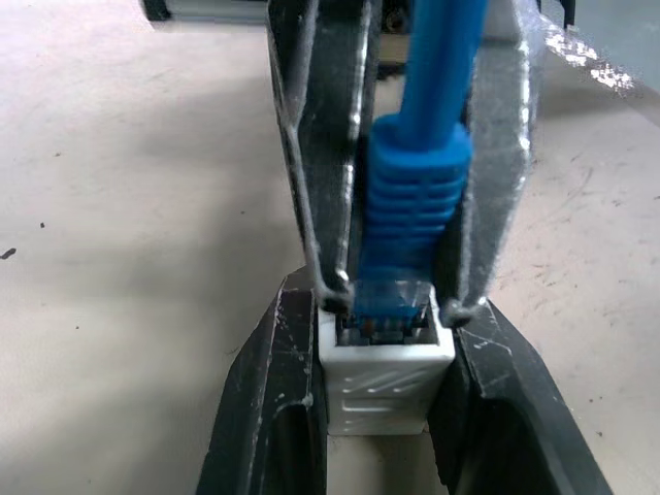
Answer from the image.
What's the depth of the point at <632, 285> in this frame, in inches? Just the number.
4.1
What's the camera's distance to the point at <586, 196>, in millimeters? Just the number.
124
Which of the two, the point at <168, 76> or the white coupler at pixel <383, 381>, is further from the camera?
point at <168, 76>
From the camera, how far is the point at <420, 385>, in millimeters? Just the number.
70
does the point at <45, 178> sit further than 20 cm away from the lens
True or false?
False.
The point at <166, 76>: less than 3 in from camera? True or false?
False.
